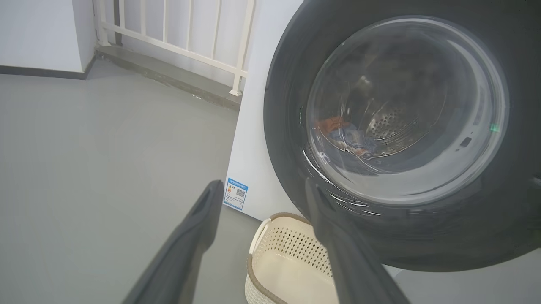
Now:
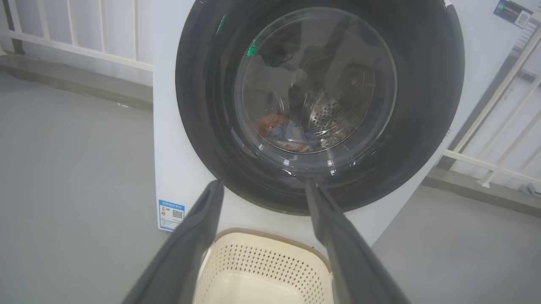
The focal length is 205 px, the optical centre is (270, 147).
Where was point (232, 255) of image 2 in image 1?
[281, 237]
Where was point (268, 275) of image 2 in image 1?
[306, 261]
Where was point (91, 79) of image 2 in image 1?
[173, 71]
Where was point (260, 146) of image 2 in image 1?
[321, 145]
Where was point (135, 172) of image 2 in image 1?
[203, 154]
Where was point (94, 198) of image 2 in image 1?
[173, 169]
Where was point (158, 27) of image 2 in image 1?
[257, 38]
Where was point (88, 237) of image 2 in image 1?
[168, 199]
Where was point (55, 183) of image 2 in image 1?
[144, 152]
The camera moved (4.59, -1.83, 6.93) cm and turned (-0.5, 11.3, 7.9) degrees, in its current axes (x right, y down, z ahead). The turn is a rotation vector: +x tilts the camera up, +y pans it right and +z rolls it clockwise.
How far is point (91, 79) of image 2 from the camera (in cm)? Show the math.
In image 1: (173, 71)
Lens distortion: too large to triangulate
Depth: about 105.2 cm
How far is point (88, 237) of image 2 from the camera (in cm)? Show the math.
In image 1: (168, 199)
Lens distortion: too large to triangulate
Depth: about 49.4 cm
